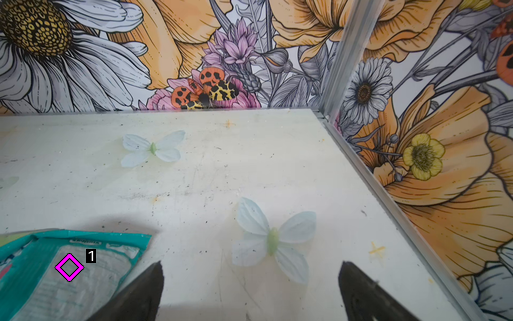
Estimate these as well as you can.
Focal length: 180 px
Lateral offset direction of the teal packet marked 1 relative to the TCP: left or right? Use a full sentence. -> In this image, the teal packet marked 1 sits on the gripper's left.
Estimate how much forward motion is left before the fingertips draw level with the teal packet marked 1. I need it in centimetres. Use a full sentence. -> In the pointing direction, the distance still to close between the jaws and the teal packet marked 1 is 2.8 cm.
